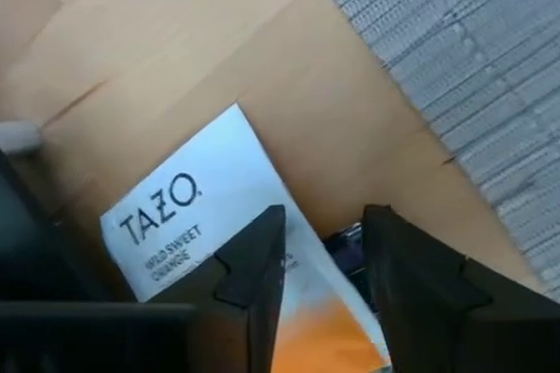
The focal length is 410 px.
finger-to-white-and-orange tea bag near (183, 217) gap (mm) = 41
